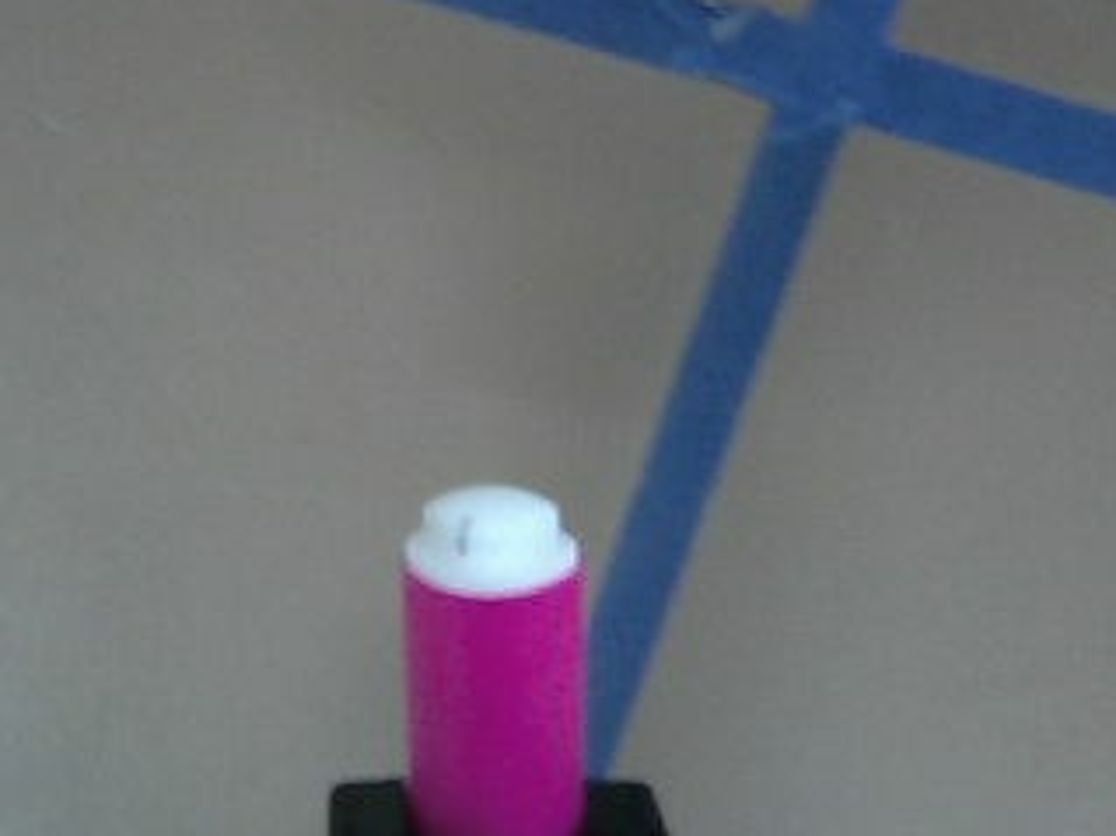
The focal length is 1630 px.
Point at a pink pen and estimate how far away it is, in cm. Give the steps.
Location: (491, 564)
Endpoints: (414, 815), (578, 815)
Size in the image = 578 − 414 = 164 px
Real size ≈ 1.4 cm
Depth = focal length × real size ÷ size in the image = 1630 × 1.4 ÷ 164 = 13.9 cm
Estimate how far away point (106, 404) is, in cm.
19.5
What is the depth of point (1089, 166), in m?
0.198
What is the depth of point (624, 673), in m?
0.210
